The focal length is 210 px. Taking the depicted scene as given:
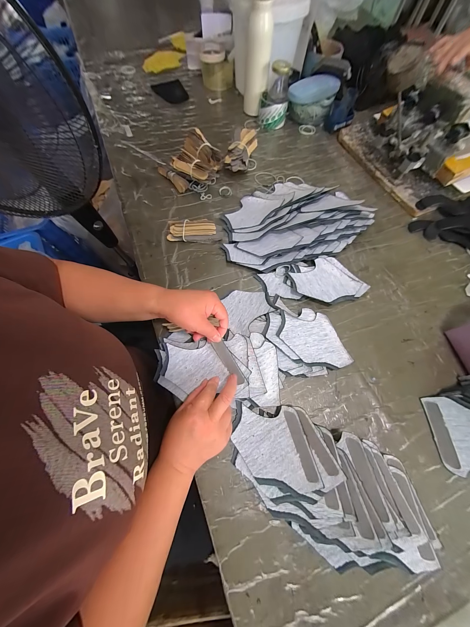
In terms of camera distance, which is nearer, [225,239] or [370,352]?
[370,352]

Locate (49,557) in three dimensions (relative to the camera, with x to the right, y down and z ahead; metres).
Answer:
(-0.135, 0.178, 0.154)

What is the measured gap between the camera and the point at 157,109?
653 mm

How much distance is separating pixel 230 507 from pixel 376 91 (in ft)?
3.644

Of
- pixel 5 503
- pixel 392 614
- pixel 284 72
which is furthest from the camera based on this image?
pixel 284 72

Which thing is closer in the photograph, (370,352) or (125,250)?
(370,352)

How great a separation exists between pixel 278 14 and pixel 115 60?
0.584m

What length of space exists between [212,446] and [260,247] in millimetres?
369

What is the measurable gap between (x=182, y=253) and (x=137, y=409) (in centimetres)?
32.0

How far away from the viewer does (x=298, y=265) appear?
1.469ft

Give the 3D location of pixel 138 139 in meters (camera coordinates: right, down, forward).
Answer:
(-0.272, -0.492, 0.596)

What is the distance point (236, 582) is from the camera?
26.7cm

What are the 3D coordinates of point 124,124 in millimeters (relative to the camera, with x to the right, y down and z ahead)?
(-318, -542, 604)

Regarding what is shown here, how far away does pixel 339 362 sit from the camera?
368mm

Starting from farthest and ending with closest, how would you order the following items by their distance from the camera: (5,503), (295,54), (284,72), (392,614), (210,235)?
(295,54) → (284,72) → (210,235) → (392,614) → (5,503)

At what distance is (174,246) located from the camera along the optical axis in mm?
466

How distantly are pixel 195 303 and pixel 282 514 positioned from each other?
31.0 cm

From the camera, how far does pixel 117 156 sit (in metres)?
0.565

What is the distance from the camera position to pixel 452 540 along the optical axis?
0.280m

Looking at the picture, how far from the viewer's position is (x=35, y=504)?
15.7 centimetres

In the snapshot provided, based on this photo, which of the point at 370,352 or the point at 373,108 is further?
the point at 373,108

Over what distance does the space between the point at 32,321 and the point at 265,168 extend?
61.7 centimetres

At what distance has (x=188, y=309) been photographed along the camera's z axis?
314 millimetres
